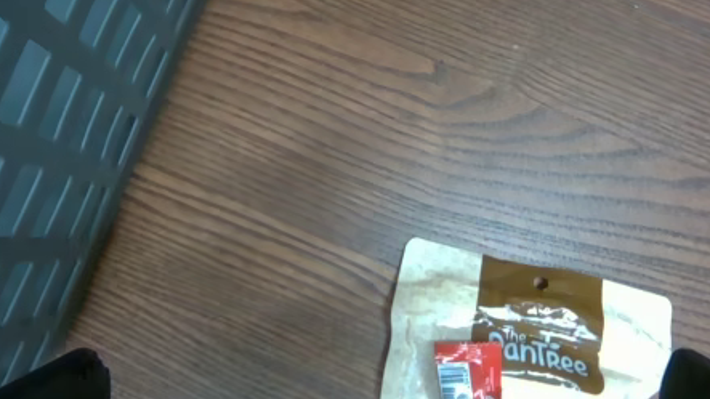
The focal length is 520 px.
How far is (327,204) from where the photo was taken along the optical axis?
0.30 m

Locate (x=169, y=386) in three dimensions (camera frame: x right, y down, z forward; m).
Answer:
(-0.102, 0.103, 0.289)

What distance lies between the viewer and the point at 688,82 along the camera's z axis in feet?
1.00

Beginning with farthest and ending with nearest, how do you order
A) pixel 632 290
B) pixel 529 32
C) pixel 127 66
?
pixel 529 32, pixel 632 290, pixel 127 66

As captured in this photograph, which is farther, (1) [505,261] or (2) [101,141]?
(1) [505,261]

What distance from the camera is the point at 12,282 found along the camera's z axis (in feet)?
0.68

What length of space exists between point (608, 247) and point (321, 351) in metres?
0.17

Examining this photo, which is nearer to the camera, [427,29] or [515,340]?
[515,340]

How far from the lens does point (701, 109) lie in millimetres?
304

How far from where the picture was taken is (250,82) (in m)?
0.31

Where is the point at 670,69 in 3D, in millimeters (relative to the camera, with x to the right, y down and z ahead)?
(193, -79, 307)

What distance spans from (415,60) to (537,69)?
2.90 inches

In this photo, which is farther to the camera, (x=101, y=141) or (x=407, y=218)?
(x=407, y=218)

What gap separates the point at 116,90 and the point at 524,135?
0.22 m

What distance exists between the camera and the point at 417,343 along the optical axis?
0.28 m

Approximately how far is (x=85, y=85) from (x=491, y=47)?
8.61 inches

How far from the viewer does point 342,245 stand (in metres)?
0.30

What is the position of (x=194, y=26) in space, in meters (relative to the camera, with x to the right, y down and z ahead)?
(-0.093, -0.101, 0.305)

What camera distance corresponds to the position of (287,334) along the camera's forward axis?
291 millimetres

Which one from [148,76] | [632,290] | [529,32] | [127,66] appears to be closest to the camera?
[127,66]

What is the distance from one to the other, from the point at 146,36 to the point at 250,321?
6.16 inches

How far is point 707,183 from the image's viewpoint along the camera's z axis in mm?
299

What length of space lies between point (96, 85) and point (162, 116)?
0.09 meters
